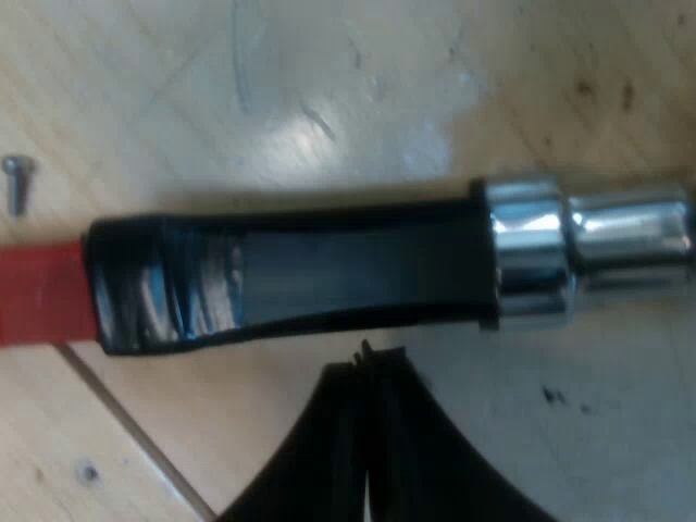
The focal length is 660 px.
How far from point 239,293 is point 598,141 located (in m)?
0.068

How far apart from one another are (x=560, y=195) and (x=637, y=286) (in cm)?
1.9

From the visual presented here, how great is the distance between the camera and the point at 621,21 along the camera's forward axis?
0.366 feet

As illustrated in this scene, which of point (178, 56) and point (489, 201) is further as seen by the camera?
point (178, 56)

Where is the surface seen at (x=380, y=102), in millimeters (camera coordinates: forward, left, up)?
(124, -4, 32)

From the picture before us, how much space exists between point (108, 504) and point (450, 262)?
0.109 meters

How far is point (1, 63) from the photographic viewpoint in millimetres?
139

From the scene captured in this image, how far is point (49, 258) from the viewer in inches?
5.02

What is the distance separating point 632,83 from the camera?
0.114m

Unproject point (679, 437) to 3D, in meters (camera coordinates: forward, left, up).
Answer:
(0.127, -0.061, -0.031)

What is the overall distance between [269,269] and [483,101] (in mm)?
49

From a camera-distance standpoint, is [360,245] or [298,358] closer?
[360,245]

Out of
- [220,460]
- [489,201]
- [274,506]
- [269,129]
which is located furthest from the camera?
[220,460]

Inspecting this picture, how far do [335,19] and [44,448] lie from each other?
0.397 ft

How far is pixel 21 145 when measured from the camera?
0.467 feet

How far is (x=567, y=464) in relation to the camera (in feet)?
0.438

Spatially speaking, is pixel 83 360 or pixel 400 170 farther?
pixel 83 360

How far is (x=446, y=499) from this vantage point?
0.072 metres

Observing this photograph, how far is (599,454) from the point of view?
5.17 inches

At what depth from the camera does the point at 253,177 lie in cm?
13.3

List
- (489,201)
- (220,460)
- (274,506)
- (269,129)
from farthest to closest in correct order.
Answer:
1. (220,460)
2. (269,129)
3. (489,201)
4. (274,506)

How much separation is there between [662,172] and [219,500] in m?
0.117

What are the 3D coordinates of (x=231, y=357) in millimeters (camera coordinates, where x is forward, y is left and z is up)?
(144, 28, -18)
